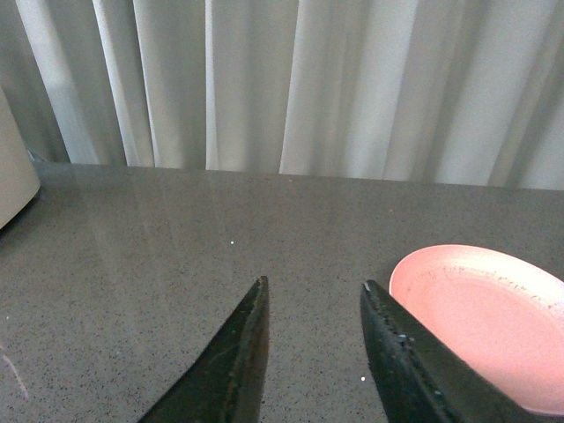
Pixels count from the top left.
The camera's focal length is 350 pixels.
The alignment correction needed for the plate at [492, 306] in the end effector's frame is 24.4 cm to the right and 23.2 cm down.
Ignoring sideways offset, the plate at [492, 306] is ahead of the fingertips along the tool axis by 23.0 cm.
